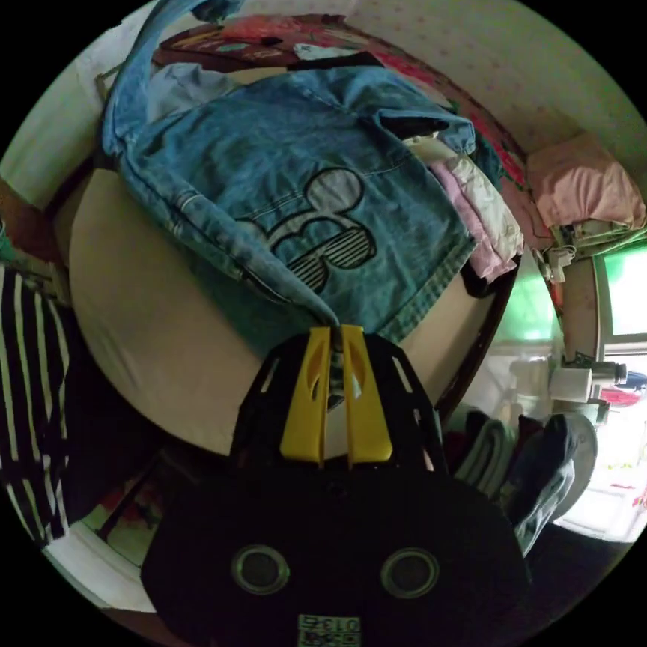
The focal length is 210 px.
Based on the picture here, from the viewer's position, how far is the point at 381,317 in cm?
31.1

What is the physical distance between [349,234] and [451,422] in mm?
358

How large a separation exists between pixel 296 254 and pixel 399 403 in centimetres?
26.3

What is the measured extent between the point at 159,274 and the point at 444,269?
0.457 metres

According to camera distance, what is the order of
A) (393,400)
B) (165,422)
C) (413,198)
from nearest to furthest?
1. (393,400)
2. (165,422)
3. (413,198)

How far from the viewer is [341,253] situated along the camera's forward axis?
30.6 centimetres

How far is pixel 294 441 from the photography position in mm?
62

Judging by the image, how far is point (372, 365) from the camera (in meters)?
0.089

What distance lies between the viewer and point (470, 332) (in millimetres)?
378

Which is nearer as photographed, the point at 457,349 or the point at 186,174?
the point at 186,174

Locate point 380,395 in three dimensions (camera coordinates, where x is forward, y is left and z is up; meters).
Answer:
(0.076, -0.021, -0.028)

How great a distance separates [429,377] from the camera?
34.2 centimetres

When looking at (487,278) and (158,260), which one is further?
(487,278)

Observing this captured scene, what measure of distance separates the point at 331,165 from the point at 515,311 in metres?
0.546

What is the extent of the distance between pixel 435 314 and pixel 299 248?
0.854 feet

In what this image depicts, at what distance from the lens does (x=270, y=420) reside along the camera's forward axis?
6.9 centimetres

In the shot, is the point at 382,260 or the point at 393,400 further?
the point at 382,260

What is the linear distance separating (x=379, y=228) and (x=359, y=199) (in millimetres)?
59

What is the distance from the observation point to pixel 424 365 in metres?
0.340

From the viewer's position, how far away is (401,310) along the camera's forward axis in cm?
31.8

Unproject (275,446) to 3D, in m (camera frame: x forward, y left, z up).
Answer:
(0.061, 0.016, -0.040)

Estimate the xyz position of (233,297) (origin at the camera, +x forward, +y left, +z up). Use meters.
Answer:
(0.257, 0.116, 0.033)

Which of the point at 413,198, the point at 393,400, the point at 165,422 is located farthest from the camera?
the point at 413,198
